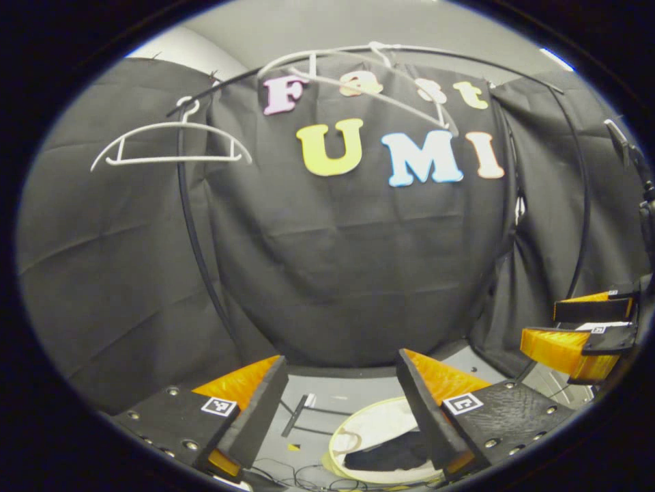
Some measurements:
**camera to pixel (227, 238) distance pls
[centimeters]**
102.8

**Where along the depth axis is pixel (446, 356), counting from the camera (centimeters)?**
100.9

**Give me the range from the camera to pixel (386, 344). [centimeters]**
101.5

